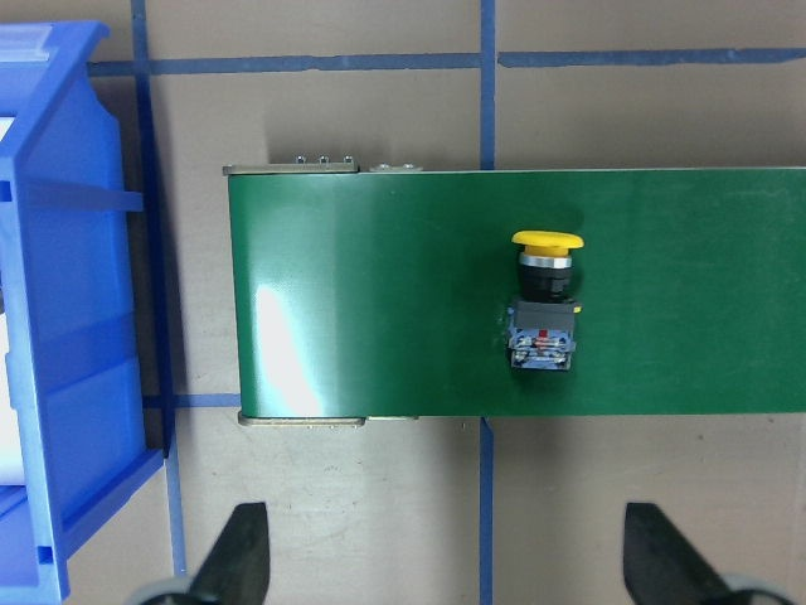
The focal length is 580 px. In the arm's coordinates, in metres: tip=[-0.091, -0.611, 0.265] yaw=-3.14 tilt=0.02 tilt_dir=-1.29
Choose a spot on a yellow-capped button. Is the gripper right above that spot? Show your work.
Yellow-capped button: at (552, 245)
Where the gripper would land: (431, 367)
Gap right in the image ≈ 0.071 m
Gap up in the image ≈ 0.075 m
Image right, in the arm's axes = (cos(yaw), sin(yaw)) = (cos(-3.14), sin(-3.14)) = (-1.000, -0.002)
Image up, in the arm's axes = (-sin(yaw), cos(yaw)) = (0.002, -1.000)
Move = gap right × image right + gap up × image up = 0.071 × (-1.000, -0.002) + 0.075 × (0.002, -1.000) = (-0.071, -0.075) m
Target = tip + move = (-0.091, -0.611) + (-0.071, -0.075) = (-0.162, -0.686) m
Distance to move = √((-0.071)² + (-0.075)²) = 0.103 m
Lined up (within 0.02 m)? 0.103 ≥ 0.02, so no
